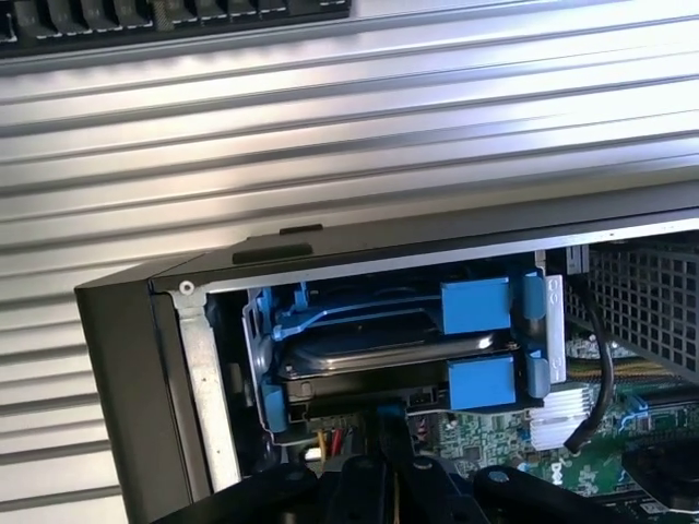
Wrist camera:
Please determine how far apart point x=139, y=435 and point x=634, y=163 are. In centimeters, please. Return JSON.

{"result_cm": 36.5}

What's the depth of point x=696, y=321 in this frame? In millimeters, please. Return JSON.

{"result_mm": 165}

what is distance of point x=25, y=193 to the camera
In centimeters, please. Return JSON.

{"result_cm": 31.1}

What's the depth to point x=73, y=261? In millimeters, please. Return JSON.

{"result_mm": 320}

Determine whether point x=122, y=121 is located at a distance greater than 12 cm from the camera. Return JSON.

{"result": true}

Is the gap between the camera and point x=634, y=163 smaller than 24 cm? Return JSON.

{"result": false}

